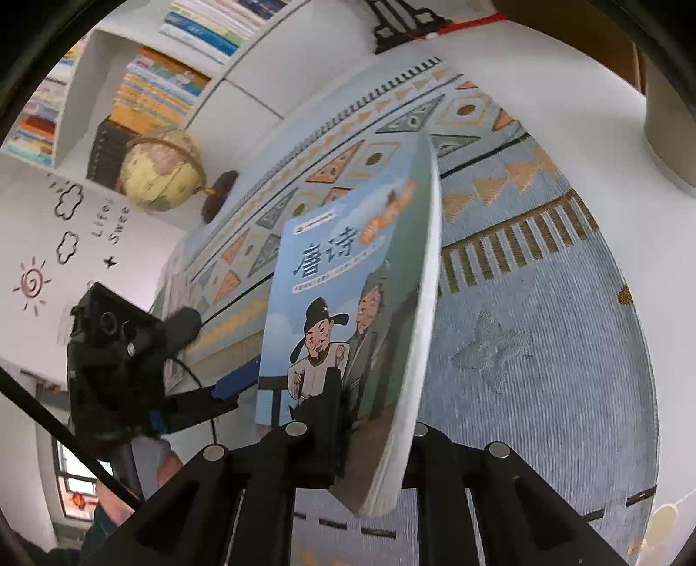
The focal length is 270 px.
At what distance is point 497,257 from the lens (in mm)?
132

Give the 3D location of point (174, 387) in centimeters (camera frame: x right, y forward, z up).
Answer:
(-33.2, 40.9, -15.1)

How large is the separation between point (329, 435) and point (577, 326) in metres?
0.123

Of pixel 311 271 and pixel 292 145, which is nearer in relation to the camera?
pixel 311 271

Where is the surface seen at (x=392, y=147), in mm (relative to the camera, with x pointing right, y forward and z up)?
(38, 211, 145)

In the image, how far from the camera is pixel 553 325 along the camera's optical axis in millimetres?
104

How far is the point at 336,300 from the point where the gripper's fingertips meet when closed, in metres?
0.060

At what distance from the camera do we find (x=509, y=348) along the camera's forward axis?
117mm

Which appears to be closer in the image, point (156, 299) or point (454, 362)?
point (454, 362)

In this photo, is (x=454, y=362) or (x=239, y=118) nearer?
(x=454, y=362)

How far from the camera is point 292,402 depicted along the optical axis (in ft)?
0.533

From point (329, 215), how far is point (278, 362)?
0.128 metres

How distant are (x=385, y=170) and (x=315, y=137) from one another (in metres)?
0.180

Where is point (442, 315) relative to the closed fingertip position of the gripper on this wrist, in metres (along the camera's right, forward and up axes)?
(0.050, 0.017, 0.032)

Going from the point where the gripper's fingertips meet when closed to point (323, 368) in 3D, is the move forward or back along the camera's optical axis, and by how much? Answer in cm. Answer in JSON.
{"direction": "forward", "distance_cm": 2.6}

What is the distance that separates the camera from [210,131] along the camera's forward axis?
0.449m

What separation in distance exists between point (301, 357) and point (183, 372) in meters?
0.346

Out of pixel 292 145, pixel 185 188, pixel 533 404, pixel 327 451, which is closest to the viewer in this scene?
pixel 327 451

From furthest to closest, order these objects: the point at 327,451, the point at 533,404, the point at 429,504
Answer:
the point at 533,404 > the point at 327,451 > the point at 429,504

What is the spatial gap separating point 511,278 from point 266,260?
24.7 cm

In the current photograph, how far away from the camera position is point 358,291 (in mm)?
161

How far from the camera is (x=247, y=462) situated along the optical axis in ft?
0.226

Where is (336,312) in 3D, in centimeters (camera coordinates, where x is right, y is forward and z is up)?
(-0.9, 16.6, -0.3)

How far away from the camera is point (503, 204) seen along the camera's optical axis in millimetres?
136

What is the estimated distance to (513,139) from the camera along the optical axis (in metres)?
0.136

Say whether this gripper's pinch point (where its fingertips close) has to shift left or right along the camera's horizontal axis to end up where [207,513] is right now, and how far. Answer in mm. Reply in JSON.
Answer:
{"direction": "left", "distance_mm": 36}

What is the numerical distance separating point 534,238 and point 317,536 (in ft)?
0.815
